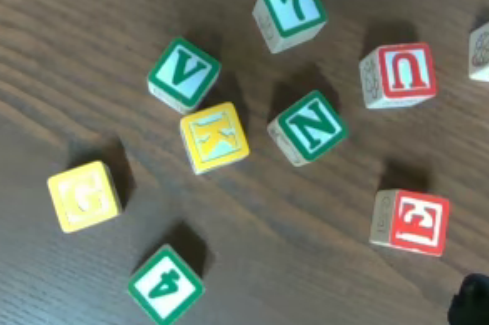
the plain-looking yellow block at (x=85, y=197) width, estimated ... 32 millimetres.
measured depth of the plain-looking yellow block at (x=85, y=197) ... 281 millimetres.
